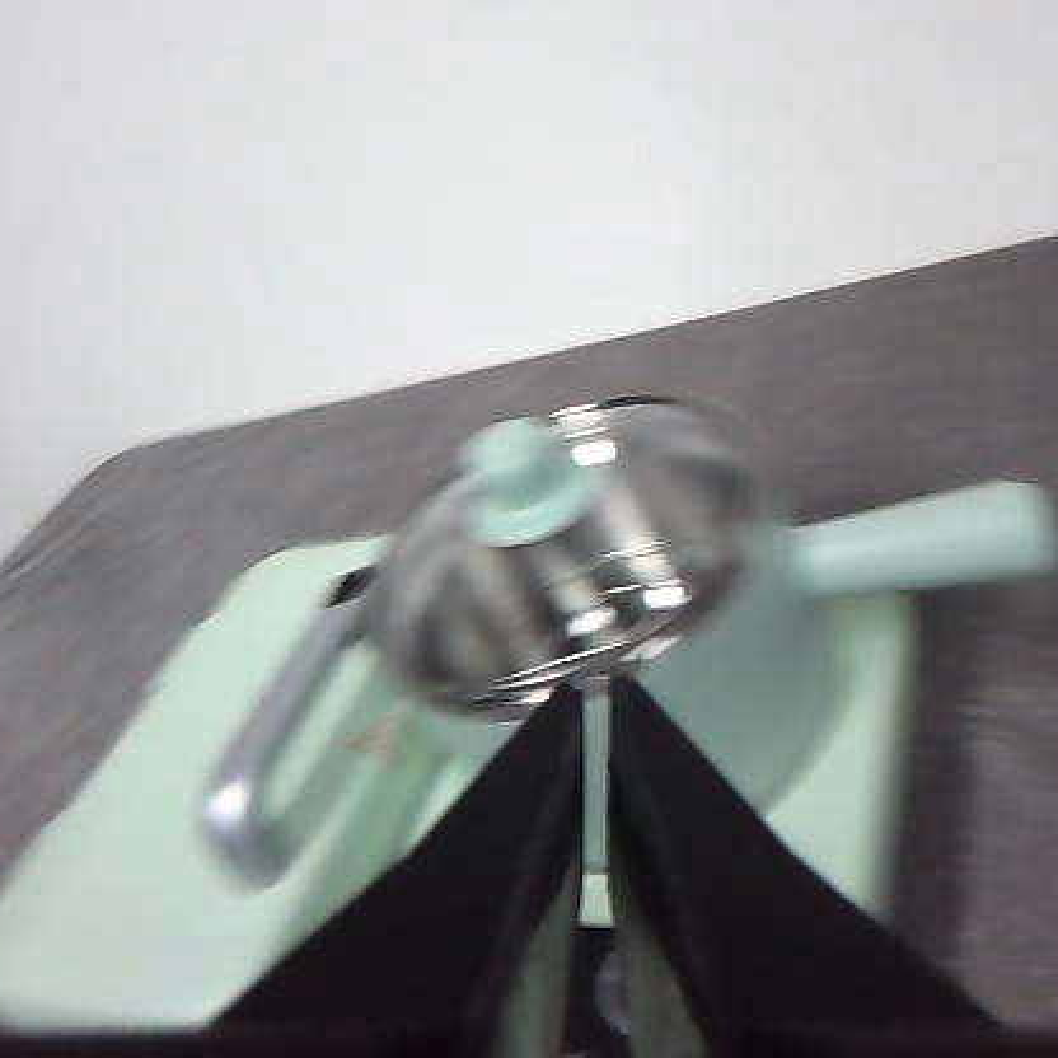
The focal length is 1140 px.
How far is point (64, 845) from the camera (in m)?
0.484
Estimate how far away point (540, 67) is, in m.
0.754
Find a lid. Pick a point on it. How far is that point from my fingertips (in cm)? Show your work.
Where the fingertips would meet: at (599, 718), depth: about 12.3 cm
Lid: at (588, 530), depth: about 40.3 cm
Forward = object depth - fingertip depth = 40.3 - 12.3 = 28.0 cm
Right of the fingertips: about -0.2 cm
Down from the fingertips: about 0.1 cm
Distance = sqrt(forward^2 + right^2 + down^2) = sqrt(28.0^2 + (-0.2)^2 + 0.1^2) = 28.0 cm
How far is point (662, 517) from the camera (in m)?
0.395
